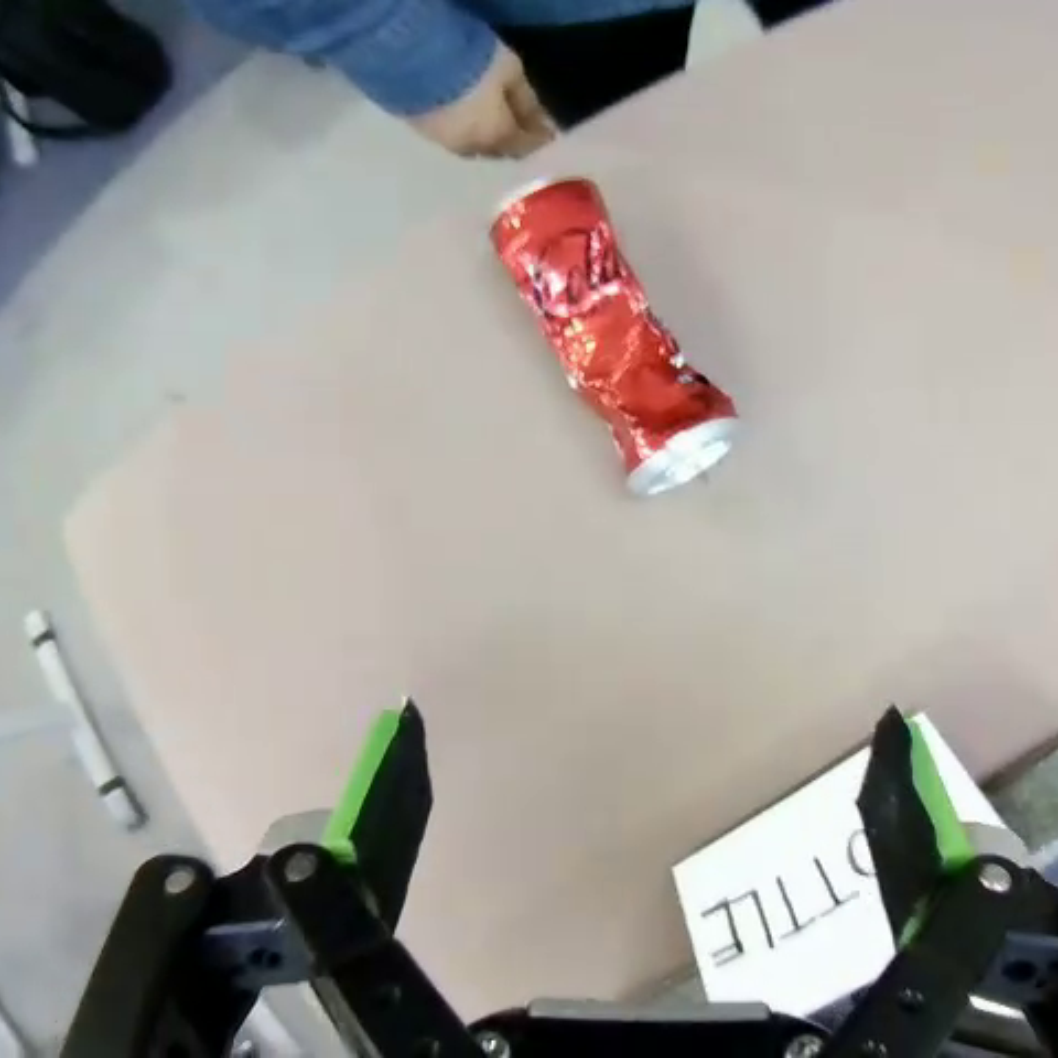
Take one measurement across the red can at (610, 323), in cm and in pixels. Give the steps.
True size ≈ 13.2 cm
Opposite edges: (530, 186), (699, 475)
Size in pixels = √((699 − 530)² + (475 − 186)²) = 335 px
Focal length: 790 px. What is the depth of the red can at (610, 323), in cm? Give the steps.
Distance from the camera = focal length × true size / size in pixels = 790 × 13.2 / 335 = 31.1 cm
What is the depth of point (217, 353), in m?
1.223
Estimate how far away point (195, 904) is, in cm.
8.5
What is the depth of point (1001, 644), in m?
0.302
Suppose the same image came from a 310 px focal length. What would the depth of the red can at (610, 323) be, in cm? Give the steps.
Distance from the camera = focal length × true size / size in pixels = 310 × 13.2 / 335 = 12.2 cm
